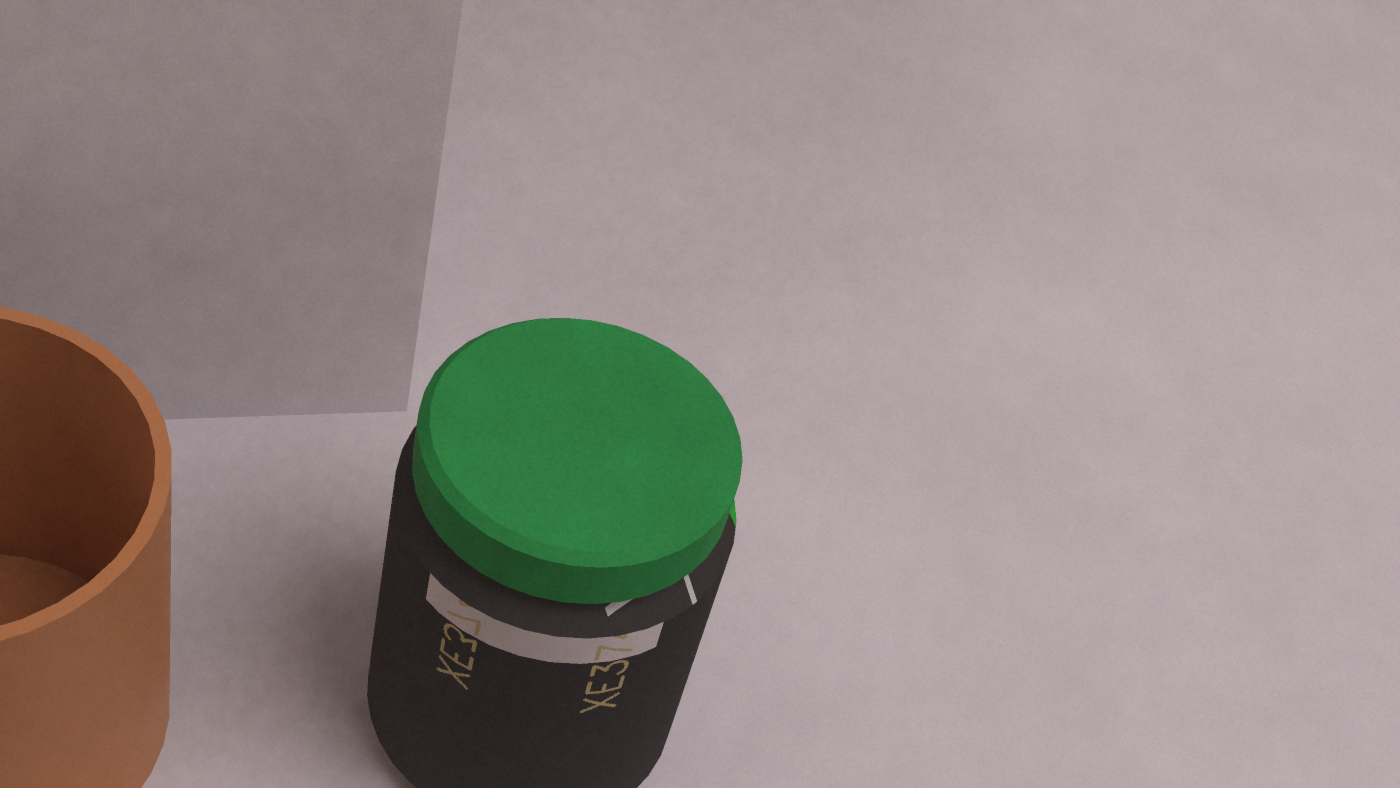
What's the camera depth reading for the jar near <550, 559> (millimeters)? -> 353 millimeters
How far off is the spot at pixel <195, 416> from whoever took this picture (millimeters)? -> 477 millimeters
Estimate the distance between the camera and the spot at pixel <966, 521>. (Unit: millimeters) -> 505 millimeters
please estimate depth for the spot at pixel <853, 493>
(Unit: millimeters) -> 503 millimeters
